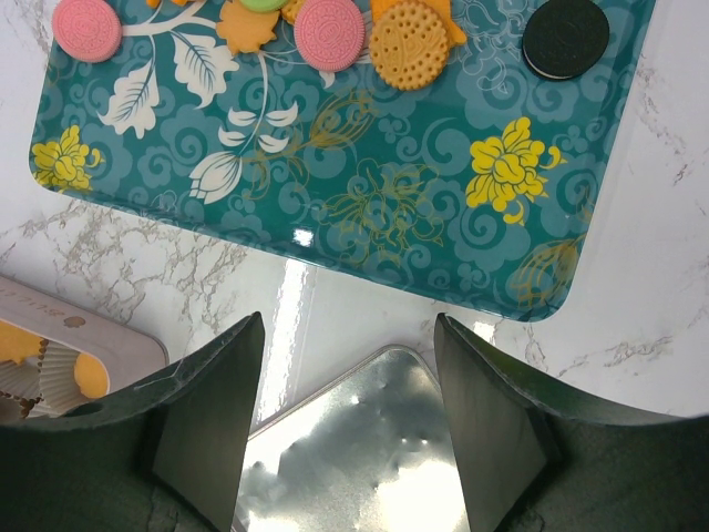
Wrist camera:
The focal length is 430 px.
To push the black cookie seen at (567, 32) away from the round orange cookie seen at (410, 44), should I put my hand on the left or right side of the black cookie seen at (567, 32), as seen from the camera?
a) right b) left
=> b
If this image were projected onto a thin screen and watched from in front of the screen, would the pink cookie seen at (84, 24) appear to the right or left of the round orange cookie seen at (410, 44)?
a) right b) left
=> b
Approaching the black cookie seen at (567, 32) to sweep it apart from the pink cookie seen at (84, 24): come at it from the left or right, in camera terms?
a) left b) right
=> a
